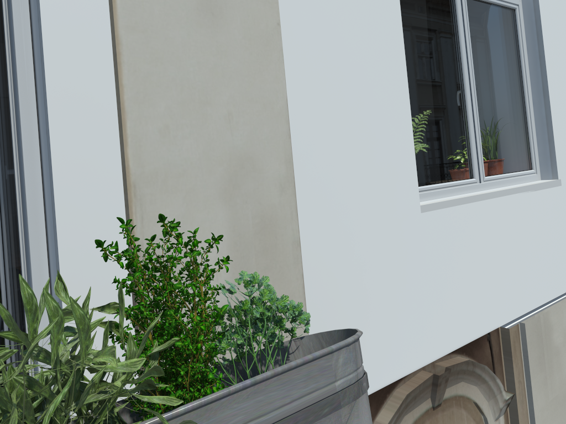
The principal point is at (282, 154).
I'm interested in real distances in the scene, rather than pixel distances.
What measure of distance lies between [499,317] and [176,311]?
2.72 meters

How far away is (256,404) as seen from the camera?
52 centimetres

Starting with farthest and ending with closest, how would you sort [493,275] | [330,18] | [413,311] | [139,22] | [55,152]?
[493,275], [413,311], [330,18], [139,22], [55,152]

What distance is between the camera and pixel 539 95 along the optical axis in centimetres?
347

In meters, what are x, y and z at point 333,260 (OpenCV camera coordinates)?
(0.21, 0.45, 2.05)

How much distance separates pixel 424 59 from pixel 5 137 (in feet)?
15.6

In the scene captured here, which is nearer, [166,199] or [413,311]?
[166,199]

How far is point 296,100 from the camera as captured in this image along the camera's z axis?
2001mm

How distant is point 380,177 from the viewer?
2.27 meters

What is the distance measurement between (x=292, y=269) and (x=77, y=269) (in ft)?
2.44

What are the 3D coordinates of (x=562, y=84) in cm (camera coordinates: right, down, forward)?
(205, -51, 357)

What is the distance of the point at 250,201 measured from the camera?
171 cm

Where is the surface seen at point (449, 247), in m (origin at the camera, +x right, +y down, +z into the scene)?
(0.88, 0.49, 2.56)

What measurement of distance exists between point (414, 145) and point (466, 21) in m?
0.99

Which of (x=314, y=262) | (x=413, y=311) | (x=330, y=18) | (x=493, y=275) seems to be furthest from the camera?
(x=493, y=275)

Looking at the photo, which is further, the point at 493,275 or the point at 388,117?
the point at 493,275

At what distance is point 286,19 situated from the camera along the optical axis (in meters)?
2.00

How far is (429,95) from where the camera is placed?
279 cm

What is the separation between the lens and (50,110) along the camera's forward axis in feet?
4.67

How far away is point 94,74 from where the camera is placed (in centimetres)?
151

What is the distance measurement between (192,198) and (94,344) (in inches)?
20.3

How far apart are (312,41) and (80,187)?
1.12 meters
